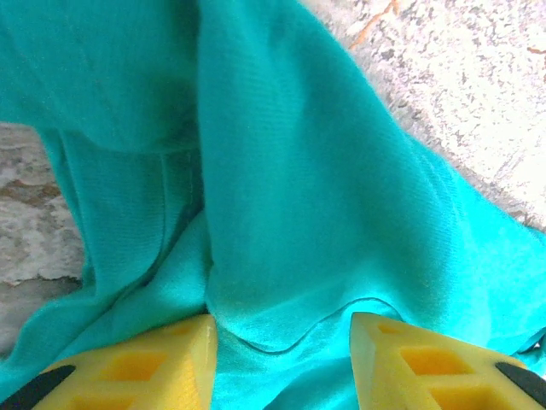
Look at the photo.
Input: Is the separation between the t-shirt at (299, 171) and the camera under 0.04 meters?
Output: no
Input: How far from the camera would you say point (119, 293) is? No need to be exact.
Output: 0.07 meters
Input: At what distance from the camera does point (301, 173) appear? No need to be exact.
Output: 0.08 meters
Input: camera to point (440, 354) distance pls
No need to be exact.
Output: 0.07 meters
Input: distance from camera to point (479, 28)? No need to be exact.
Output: 0.08 meters
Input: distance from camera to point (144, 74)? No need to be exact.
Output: 0.06 meters
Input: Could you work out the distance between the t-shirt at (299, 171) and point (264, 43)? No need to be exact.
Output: 0.03 meters
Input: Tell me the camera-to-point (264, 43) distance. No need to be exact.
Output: 0.06 meters
